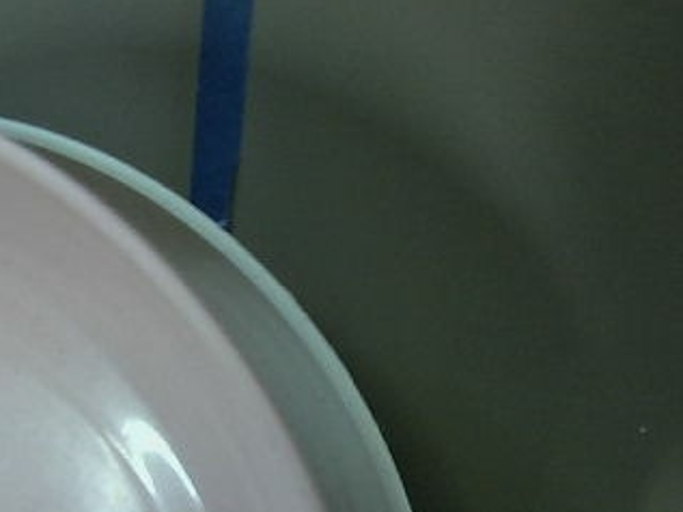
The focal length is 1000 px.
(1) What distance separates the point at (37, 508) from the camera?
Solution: The camera is 18 centimetres from the point at (37, 508).
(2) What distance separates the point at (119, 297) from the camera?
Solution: The camera is 17 centimetres from the point at (119, 297).
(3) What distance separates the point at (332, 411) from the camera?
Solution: The camera is 18 centimetres from the point at (332, 411).
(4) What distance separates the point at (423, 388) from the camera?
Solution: The camera is 20 centimetres from the point at (423, 388).
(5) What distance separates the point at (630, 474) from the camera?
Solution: The camera is 19 centimetres from the point at (630, 474).
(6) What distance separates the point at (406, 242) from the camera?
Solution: The camera is 19 centimetres from the point at (406, 242).
